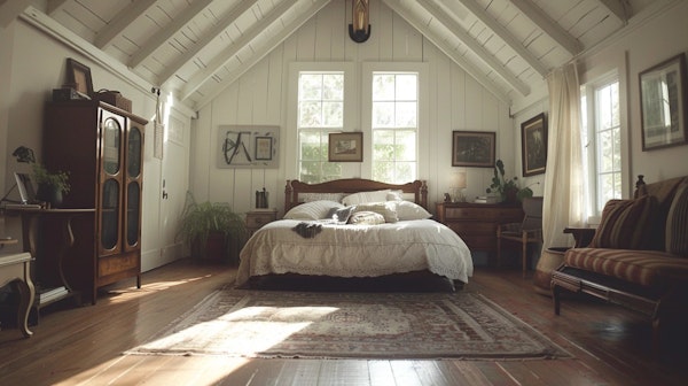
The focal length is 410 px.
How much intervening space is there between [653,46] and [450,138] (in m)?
2.89

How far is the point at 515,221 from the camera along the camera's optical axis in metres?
5.32

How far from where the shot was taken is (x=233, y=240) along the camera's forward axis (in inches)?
227

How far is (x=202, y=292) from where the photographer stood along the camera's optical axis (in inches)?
144

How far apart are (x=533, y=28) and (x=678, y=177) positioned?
7.21ft

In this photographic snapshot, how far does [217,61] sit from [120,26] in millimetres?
1683

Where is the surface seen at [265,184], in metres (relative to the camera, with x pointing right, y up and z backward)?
(-1.16, 0.13, -5.98)

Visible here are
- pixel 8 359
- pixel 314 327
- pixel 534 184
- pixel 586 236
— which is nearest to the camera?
pixel 8 359

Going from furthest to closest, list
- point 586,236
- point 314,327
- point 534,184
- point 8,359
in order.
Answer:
point 534,184 > point 586,236 > point 314,327 > point 8,359

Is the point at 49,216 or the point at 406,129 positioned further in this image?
the point at 406,129

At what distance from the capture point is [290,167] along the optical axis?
236 inches

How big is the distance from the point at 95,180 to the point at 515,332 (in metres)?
3.16

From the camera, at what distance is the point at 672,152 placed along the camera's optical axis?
3.11 metres

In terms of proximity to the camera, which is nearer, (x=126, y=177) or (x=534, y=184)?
(x=126, y=177)

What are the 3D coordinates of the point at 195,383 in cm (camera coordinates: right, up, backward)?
(-64, -81, -174)

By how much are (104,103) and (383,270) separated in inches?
106

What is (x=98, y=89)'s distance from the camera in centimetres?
380

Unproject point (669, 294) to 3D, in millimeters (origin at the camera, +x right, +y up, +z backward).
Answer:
(1602, -500, -2004)

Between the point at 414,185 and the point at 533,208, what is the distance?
159cm

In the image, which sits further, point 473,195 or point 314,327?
point 473,195

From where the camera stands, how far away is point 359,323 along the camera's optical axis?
2676mm

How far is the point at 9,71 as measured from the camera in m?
2.83

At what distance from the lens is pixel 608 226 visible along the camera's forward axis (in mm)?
2936
